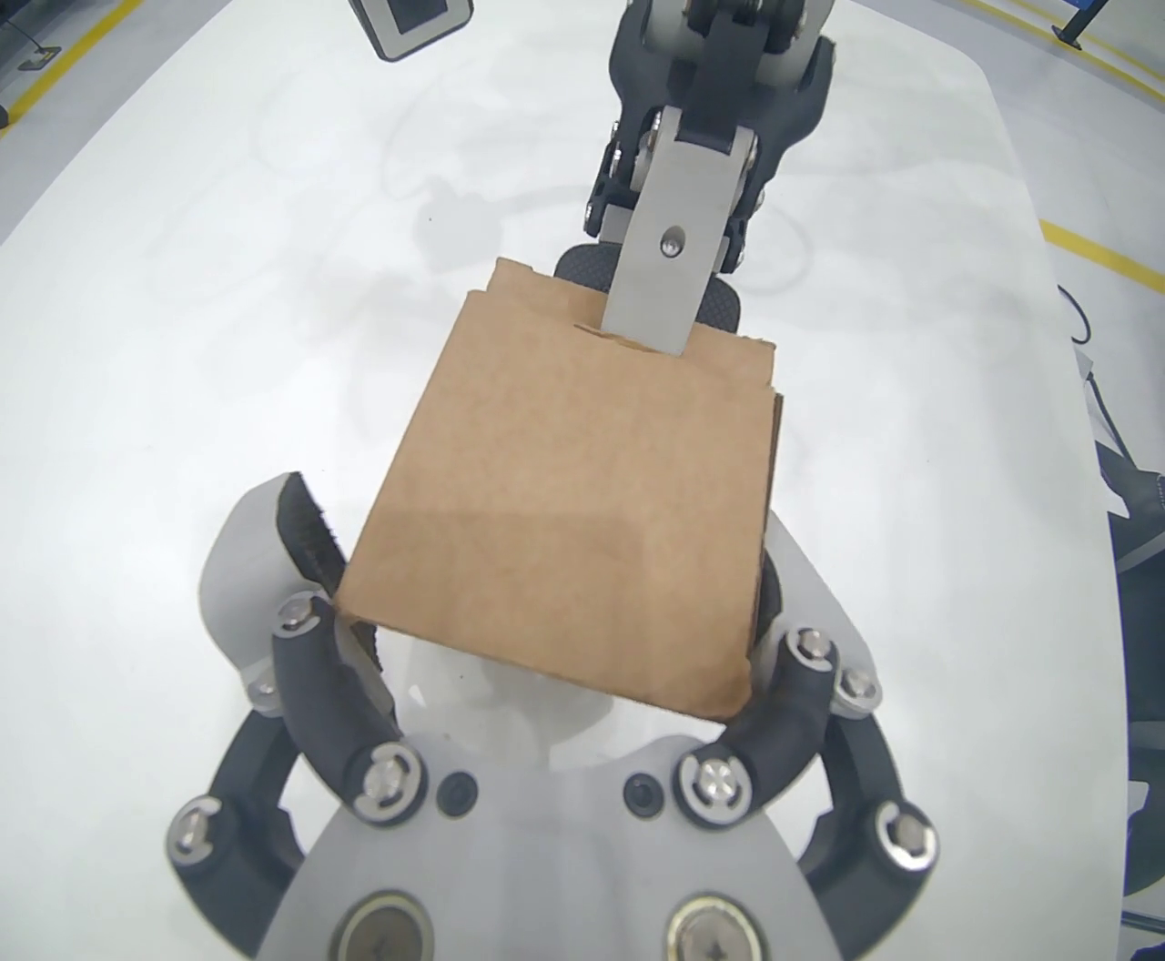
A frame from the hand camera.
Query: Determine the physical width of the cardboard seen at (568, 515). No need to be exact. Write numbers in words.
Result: three inches
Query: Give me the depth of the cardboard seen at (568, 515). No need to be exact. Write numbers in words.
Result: four inches
